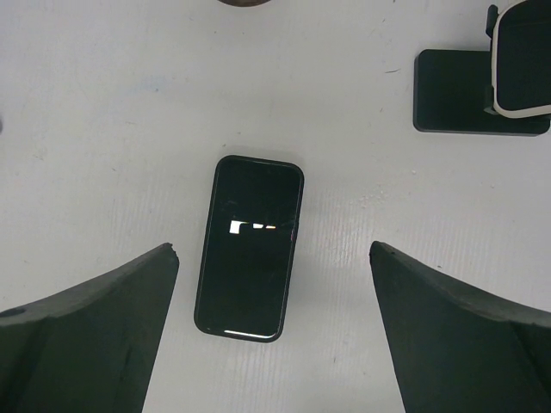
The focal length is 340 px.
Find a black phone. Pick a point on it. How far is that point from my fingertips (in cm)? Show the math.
Where the fingertips would meet: at (273, 250), depth ≈ 14.9 cm
Black phone: at (256, 193), depth ≈ 28.1 cm
Forward = object depth - fingertip depth = 28.1 - 14.9 = 13.2 cm
Right of the fingertips ≈ -1.5 cm
Down from the fingertips ≈ -3.2 cm
Distance = √(forward² + right² + down²) = √(13.2² + (-1.5)² + (-3.2)²) = 13.7 cm
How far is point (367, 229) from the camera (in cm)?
29.1
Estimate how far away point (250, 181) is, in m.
0.28
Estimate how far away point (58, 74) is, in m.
0.30
